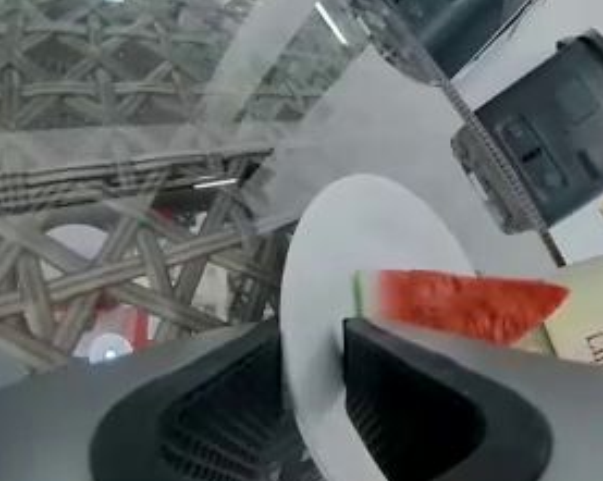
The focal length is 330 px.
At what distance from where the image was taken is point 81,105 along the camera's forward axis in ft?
0.384

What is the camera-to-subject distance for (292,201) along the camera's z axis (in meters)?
0.165

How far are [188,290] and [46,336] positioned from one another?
0.049 m

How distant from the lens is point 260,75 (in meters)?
0.189

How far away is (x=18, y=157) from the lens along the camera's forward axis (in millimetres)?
95

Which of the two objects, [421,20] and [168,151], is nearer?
[168,151]

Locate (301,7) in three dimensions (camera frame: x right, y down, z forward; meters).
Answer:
(-0.002, -0.214, 0.255)

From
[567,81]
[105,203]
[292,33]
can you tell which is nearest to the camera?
[105,203]

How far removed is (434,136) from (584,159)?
3.480ft

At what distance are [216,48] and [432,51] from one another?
1.350m

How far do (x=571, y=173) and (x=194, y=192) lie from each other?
130.0 cm

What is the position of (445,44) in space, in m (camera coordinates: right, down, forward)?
(0.616, -0.806, 1.147)

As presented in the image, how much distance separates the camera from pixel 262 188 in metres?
0.158

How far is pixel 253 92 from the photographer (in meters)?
0.180

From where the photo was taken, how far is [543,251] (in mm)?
339

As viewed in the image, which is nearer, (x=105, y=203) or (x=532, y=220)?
(x=105, y=203)

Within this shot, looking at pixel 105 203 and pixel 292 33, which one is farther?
pixel 292 33

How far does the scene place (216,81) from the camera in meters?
0.167

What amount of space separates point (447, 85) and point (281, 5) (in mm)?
260

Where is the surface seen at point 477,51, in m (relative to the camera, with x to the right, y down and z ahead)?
(0.821, -0.838, 1.220)

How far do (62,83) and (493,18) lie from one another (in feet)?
5.077

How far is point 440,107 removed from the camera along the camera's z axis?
13.15 inches

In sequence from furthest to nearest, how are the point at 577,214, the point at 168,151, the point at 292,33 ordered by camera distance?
the point at 577,214 → the point at 292,33 → the point at 168,151
